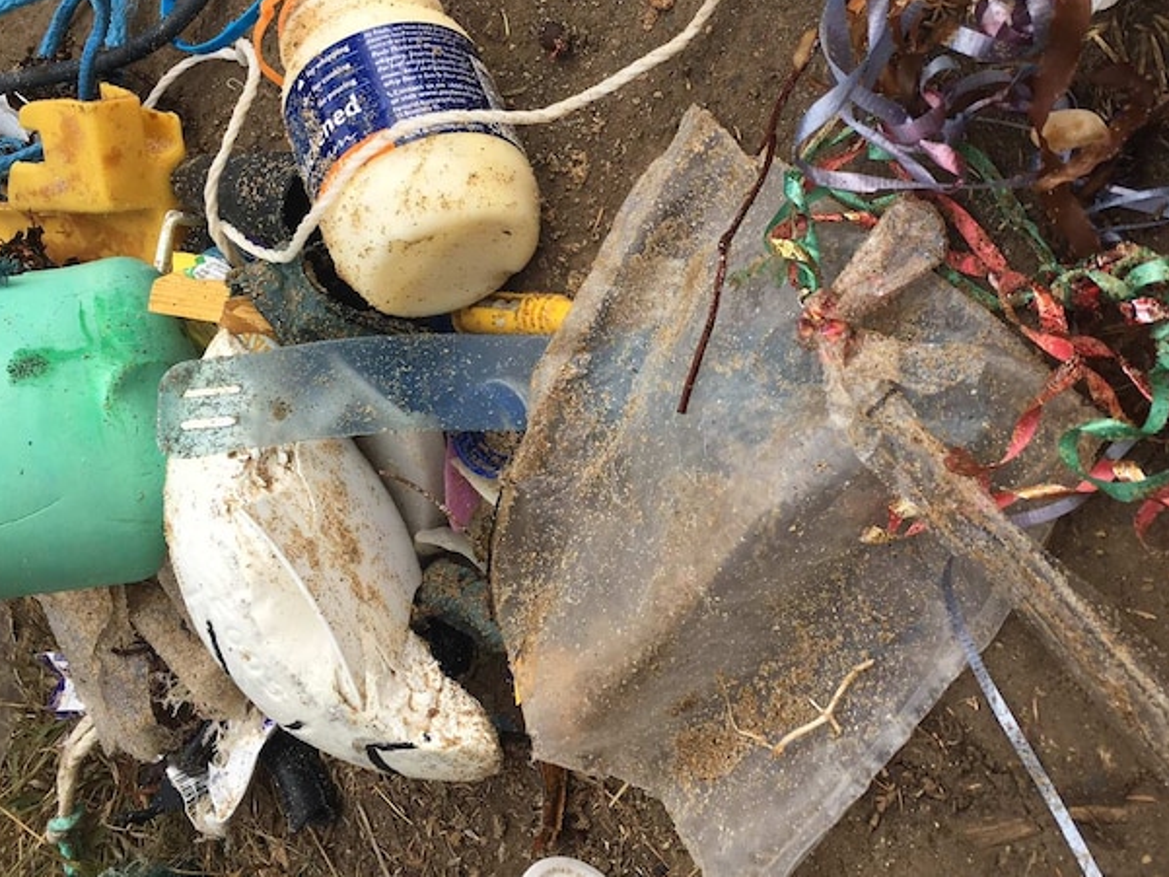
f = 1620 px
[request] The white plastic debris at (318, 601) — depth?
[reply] ~55.6 centimeters
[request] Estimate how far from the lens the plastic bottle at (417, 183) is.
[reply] ~53.8 centimeters
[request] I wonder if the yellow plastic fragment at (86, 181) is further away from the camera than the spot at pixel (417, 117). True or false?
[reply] True
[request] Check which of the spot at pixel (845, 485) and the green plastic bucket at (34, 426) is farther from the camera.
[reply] The green plastic bucket at (34, 426)
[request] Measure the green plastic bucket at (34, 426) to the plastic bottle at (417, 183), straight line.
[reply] ~16.2 centimeters
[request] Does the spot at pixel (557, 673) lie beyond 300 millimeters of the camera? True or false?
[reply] True
